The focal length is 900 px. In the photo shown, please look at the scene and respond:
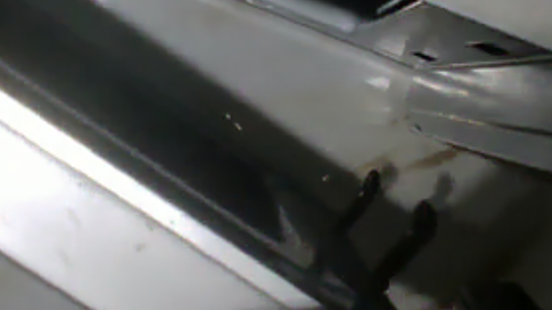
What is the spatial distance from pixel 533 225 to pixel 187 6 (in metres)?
0.216

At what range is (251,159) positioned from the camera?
0.462 meters

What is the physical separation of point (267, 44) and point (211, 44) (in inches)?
1.12

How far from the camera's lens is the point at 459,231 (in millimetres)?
473

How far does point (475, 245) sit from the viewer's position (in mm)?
474

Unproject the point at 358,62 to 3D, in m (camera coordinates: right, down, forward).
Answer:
(0.043, -0.048, 0.464)

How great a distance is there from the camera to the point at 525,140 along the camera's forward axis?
254 mm

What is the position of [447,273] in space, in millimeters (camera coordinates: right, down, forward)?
(91, 63, 475)

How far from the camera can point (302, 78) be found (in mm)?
463

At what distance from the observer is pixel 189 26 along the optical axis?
1.507ft

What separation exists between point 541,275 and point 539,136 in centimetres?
25.5

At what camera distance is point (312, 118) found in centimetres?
46.5

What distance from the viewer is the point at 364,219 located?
18.52 inches

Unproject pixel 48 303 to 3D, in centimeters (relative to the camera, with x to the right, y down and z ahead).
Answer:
(-11.3, 7.4, 46.6)

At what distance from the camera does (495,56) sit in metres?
0.279

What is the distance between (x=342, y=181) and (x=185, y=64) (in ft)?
0.332

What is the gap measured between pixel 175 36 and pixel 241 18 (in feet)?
0.113
